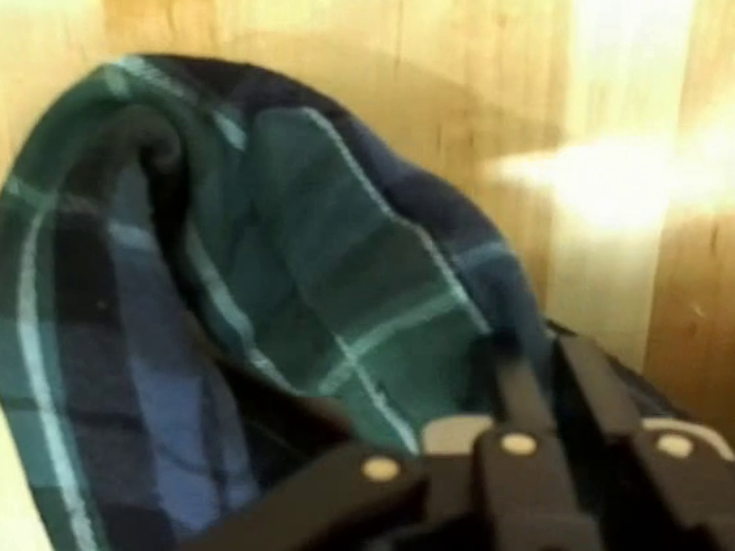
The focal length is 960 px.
Which is nearer to the camera, would you say: pixel (276, 167) or pixel (637, 125)?
A: pixel (276, 167) B: pixel (637, 125)
A: pixel (276, 167)

Which is nearer to the camera, would you say: pixel (471, 470) or pixel (253, 539)?
A: pixel (471, 470) B: pixel (253, 539)
B: pixel (253, 539)

Which is nearer to the camera, would you say: pixel (209, 131) or pixel (550, 13)?
A: pixel (550, 13) B: pixel (209, 131)
B: pixel (209, 131)

